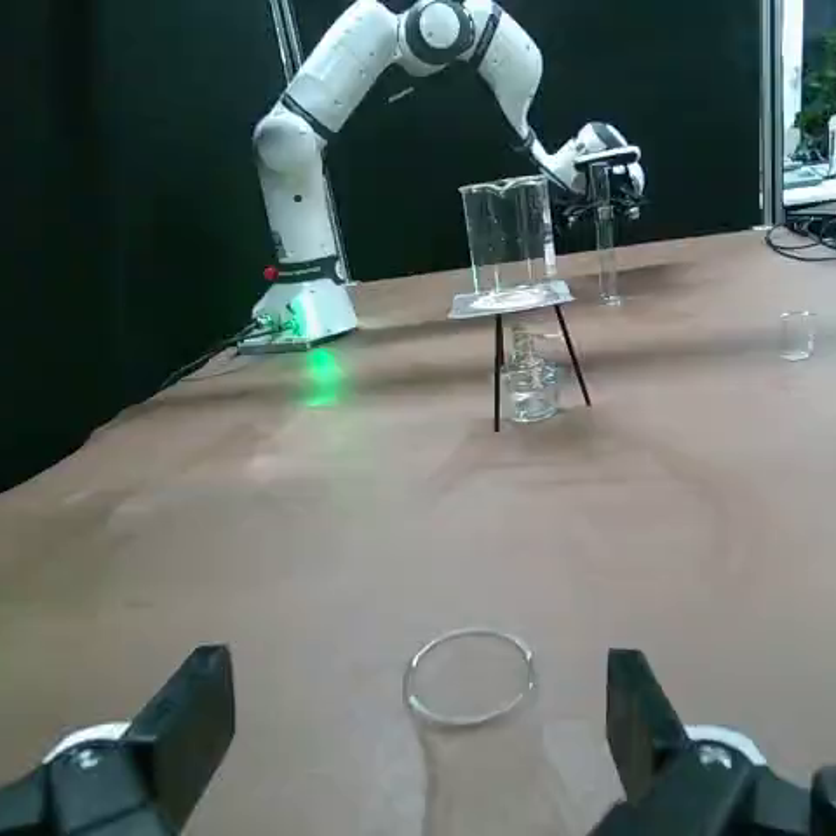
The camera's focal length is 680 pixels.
### lateral/vertical alignment correction for the conical flask at [471, 695]
I need it in mm. No need to be exact. Digits only. Count right and down as positive.
(+13, +120)

### If the hand keeps moving straight where it points, how far until the fingertips are level with the conical flask at [471, 695]? I need it in mm. No need to be exact. Digits only.
200

